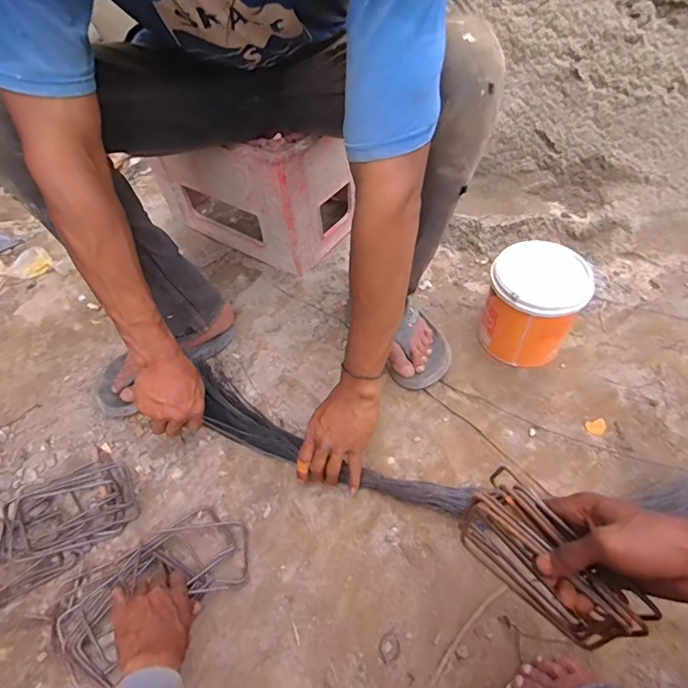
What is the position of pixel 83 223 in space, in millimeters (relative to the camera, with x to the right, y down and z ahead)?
(-301, -139, 535)

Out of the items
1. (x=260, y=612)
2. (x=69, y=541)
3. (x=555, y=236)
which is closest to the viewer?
(x=260, y=612)

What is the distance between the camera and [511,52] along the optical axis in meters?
1.129

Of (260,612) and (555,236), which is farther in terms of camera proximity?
(555,236)

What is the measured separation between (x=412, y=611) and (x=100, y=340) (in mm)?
790

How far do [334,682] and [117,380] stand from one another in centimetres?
60.1

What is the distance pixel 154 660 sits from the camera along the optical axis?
0.480 metres

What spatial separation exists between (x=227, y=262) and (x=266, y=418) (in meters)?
0.453

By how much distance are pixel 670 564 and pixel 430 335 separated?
580 millimetres

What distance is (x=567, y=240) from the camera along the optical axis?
1.044m

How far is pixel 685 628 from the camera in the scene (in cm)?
58.1

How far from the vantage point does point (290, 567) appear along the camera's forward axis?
2.193ft

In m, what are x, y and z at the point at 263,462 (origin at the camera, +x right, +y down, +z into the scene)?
(-0.133, 0.197, 0.769)

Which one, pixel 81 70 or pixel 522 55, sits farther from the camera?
pixel 522 55

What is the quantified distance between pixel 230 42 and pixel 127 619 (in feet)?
2.414

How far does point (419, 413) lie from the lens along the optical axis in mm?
813

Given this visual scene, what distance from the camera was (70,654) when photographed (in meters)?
0.589

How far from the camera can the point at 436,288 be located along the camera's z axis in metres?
1.011

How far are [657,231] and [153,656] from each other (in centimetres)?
123.1

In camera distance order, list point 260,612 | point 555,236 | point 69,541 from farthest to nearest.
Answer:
1. point 555,236
2. point 69,541
3. point 260,612

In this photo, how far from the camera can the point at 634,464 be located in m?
0.721

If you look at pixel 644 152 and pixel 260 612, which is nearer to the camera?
pixel 260 612

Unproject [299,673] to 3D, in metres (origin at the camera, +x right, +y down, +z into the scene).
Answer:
(-0.056, 0.419, 0.589)
